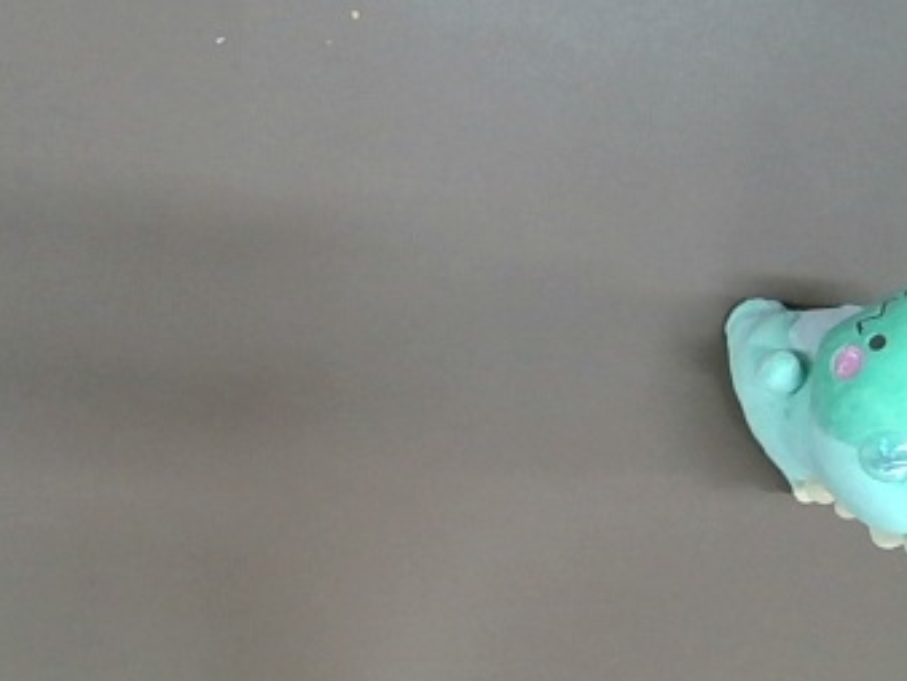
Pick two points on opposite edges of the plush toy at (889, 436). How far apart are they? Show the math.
Physical span ≈ 12.0 cm
Edge pixels: (877, 305), (899, 545)
Span in the image = √((899 − 877)² + (545 − 305)²) = 241 px
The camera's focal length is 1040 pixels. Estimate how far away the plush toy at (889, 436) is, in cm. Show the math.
Distance = focal length × physical span / span in the image = 1040 × 12.0 / 241 = 51.8 cm
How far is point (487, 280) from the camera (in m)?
0.643
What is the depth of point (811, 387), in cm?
53.9
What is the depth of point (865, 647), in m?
0.703
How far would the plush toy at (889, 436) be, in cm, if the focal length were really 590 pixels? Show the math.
Distance = focal length × physical span / span in the image = 590 × 12.0 / 241 = 29.4 cm
